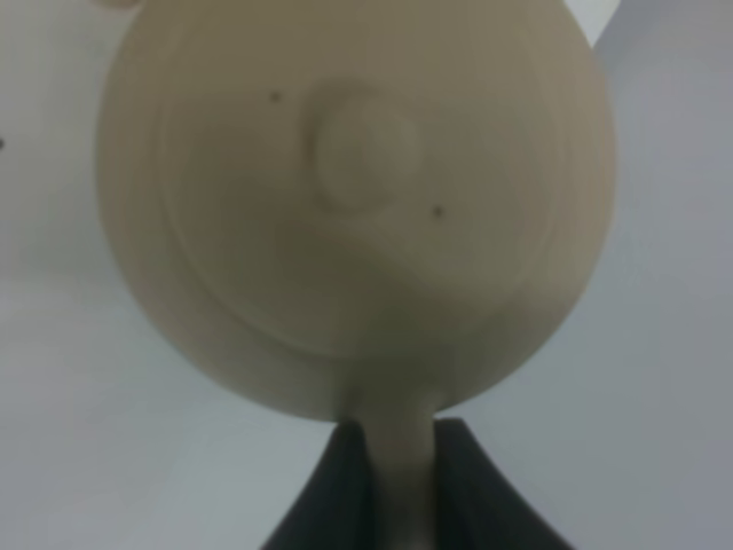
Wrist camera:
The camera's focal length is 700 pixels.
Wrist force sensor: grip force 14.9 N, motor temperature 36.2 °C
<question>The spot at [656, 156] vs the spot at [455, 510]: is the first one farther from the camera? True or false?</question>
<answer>True</answer>
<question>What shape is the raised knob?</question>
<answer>The knob is round.</answer>
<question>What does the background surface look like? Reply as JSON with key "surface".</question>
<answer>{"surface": "plain pale grey"}</answer>
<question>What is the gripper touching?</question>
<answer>Part sticking out from a tan object</answer>
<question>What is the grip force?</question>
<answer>14.9 N</answer>
